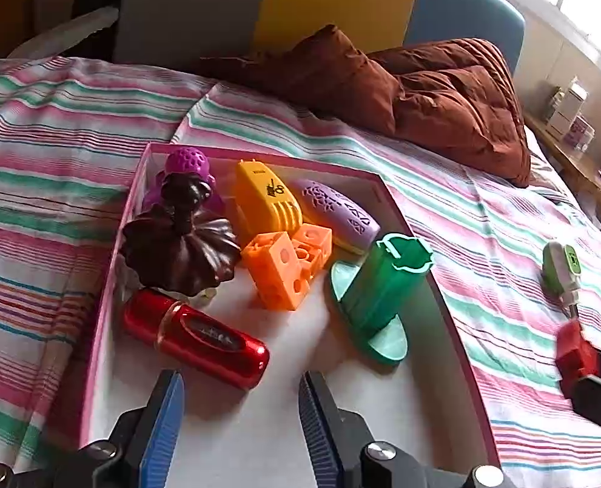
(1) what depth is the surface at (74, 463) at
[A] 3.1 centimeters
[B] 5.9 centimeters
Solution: B
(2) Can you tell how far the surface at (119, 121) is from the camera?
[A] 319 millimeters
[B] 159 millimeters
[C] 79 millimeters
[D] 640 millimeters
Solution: A
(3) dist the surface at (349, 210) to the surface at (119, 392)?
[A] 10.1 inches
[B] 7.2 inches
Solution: B
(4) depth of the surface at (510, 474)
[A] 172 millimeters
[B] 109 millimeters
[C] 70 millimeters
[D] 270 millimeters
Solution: A
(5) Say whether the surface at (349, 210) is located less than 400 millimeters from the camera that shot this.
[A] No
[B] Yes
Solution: B
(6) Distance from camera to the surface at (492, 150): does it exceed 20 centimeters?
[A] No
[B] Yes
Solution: B
